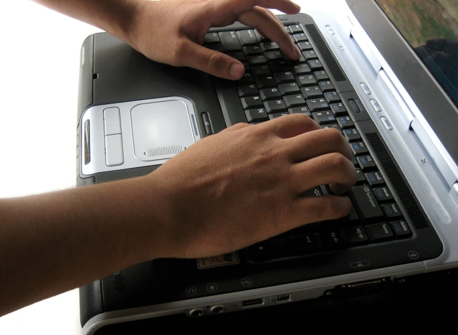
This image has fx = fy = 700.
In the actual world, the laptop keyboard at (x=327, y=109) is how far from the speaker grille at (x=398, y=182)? 10.4 cm.
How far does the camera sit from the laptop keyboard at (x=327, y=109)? 67.8 cm.
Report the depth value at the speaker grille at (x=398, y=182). 62.4 cm.
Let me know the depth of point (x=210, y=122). 66.7 cm.
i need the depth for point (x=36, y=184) 67.4 cm.
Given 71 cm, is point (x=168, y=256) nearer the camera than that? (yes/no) Yes.
